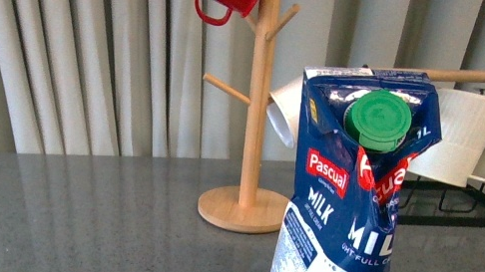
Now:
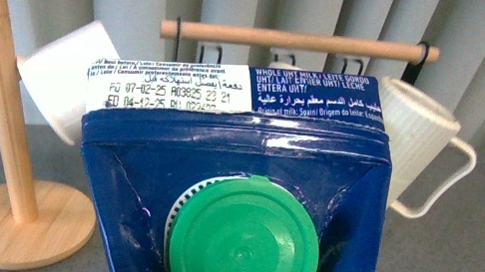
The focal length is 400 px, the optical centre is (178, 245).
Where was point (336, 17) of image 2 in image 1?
[460, 64]
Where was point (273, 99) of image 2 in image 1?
moved
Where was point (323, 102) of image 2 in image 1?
moved
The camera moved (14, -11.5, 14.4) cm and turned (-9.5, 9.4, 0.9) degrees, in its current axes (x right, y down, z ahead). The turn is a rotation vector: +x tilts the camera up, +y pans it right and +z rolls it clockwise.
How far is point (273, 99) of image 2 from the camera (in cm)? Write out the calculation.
Same point in image 1: it moved, so can't triangulate
Depth ~ 8.8 cm
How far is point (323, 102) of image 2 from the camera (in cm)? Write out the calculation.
Same point in image 1: it moved, so can't triangulate
Depth ~ 8.9 cm
